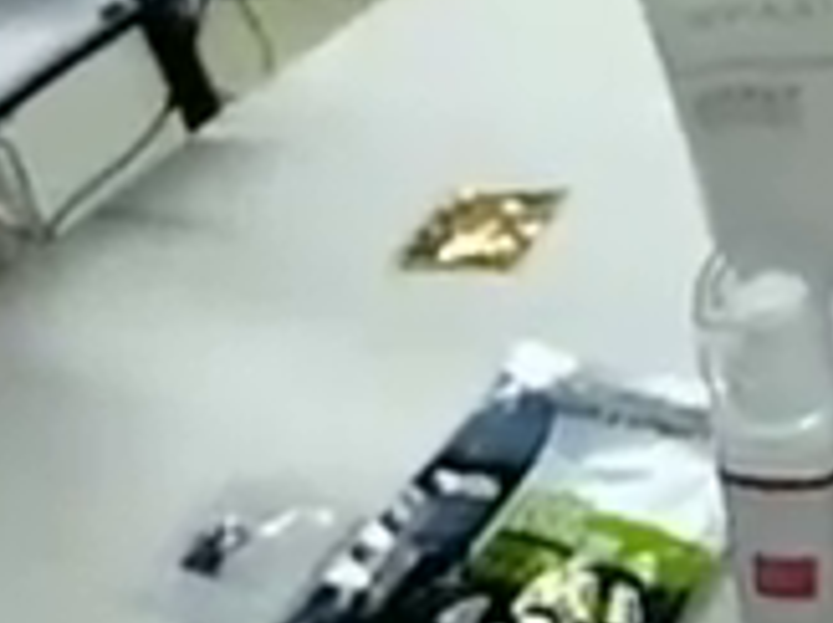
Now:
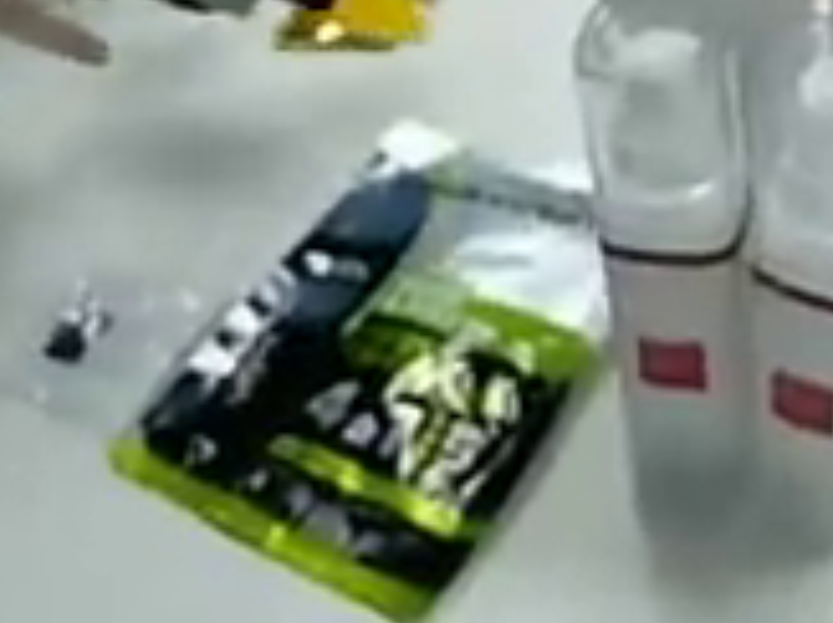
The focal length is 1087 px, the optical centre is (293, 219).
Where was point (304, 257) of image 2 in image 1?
[433, 476]
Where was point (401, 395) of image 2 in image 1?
[529, 607]
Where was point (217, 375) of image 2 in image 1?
[352, 588]
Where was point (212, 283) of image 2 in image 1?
[346, 500]
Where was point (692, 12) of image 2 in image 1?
[799, 255]
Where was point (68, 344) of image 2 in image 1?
[205, 557]
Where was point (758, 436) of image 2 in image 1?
out of view
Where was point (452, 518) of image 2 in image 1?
out of view
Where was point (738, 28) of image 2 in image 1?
out of view
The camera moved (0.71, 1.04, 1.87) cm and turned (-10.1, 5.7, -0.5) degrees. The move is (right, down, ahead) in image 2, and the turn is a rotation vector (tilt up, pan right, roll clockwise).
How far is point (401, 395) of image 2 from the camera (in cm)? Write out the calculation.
In image 1: (529, 607)
Lens distortion: too large to triangulate
Depth by eye ~ 29.5 cm
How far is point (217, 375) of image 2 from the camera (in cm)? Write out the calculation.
In image 1: (352, 588)
Lens distortion: too large to triangulate
Depth by eye ~ 32.6 cm
